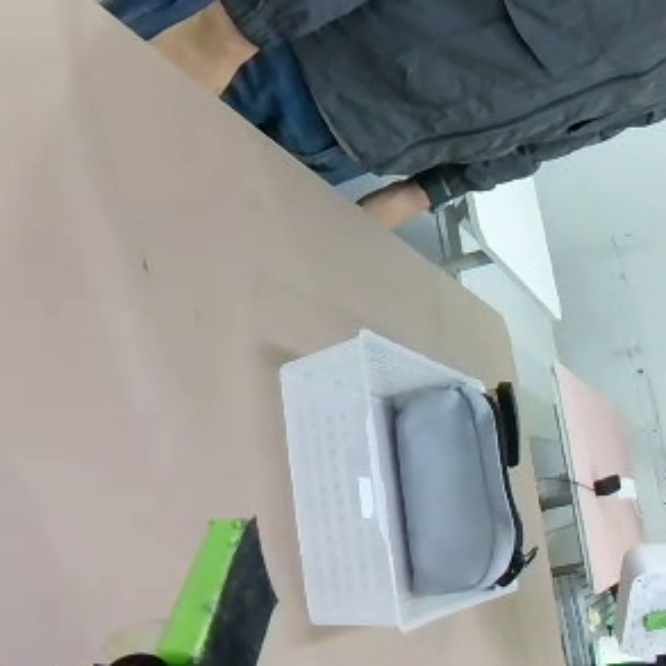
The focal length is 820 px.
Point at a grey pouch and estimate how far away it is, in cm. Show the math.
Pixel: (448, 494)
Edges: (447, 383), (474, 593)
Size in the image = sqrt((474 - 447)^2 + (593 - 383)^2) = 212 px
True size: about 19.1 cm
Distance from the camera = focal length * true size / size in the image = 820 * 19.1 / 212 = 73.9 cm
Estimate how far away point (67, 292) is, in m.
0.410
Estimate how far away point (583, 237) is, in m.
3.988
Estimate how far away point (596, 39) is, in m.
0.700
